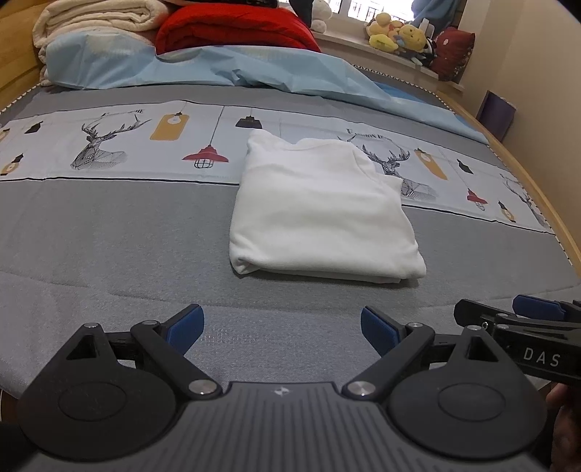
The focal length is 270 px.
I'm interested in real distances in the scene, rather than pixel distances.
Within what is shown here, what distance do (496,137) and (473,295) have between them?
131.1 cm

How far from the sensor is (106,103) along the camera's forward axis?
0.537m

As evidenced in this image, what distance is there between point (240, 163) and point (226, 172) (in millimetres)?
35

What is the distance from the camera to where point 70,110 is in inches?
19.66

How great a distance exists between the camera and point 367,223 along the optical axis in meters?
0.319

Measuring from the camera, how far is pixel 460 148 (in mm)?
721

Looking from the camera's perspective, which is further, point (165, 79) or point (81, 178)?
point (165, 79)

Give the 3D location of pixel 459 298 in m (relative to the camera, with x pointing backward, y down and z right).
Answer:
(-0.323, 0.078, 0.252)

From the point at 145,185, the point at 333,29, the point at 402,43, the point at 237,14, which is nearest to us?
the point at 145,185

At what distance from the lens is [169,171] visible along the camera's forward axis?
38.9 centimetres

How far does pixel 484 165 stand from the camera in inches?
27.29

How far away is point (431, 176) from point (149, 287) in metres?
0.587

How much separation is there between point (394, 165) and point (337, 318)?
1.293 ft

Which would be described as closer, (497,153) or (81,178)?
(81,178)

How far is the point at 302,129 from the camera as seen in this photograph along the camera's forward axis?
0.553 metres

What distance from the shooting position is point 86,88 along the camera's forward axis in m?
0.597

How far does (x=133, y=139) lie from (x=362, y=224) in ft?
1.445

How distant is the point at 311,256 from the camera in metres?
0.292

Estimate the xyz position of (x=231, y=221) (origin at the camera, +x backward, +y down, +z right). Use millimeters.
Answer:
(-317, -27, -62)

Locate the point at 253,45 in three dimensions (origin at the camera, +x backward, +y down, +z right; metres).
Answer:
(-0.672, -0.618, -0.094)

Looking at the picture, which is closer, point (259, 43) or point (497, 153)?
point (259, 43)

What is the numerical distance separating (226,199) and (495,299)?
45.0cm

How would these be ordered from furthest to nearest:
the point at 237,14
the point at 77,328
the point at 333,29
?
the point at 333,29 > the point at 237,14 > the point at 77,328
